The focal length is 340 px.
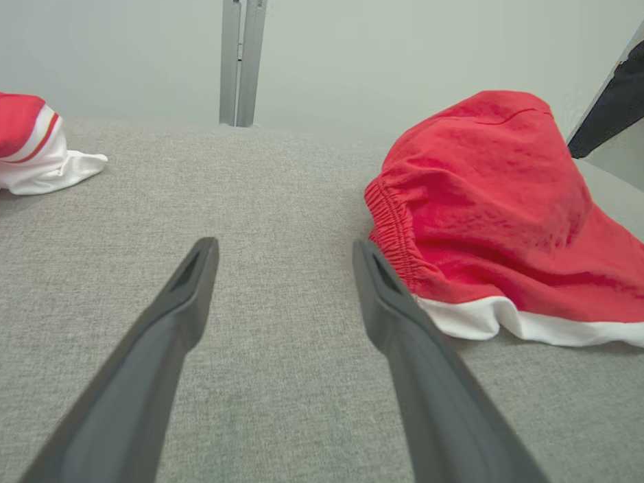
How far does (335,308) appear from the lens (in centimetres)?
20.7

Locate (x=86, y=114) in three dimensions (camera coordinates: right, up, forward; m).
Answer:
(-0.469, 0.256, 0.600)

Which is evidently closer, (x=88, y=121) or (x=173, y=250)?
(x=173, y=250)

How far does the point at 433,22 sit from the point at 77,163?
754mm

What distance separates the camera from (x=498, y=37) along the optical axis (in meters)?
0.782

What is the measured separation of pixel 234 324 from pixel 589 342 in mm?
221

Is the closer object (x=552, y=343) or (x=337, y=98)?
(x=552, y=343)

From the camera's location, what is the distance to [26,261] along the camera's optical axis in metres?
0.174

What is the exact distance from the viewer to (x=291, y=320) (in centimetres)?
19.2

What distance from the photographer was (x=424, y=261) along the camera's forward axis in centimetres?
18.9

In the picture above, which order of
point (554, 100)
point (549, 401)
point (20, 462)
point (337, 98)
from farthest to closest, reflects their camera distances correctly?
point (554, 100)
point (337, 98)
point (549, 401)
point (20, 462)

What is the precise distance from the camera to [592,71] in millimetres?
934

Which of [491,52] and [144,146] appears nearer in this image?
[144,146]

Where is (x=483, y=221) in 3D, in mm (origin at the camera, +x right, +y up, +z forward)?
(90, 12, 201)

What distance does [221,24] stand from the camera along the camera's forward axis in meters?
0.585

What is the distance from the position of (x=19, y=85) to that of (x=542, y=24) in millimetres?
1112

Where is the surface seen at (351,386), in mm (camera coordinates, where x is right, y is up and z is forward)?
(15, -74, 175)

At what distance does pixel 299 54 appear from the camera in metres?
0.665

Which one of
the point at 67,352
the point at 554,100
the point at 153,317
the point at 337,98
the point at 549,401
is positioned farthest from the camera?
the point at 554,100

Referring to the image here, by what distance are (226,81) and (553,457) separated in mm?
715

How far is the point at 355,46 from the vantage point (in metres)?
0.691

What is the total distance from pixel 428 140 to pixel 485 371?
0.139 meters

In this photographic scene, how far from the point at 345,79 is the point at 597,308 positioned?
652 mm
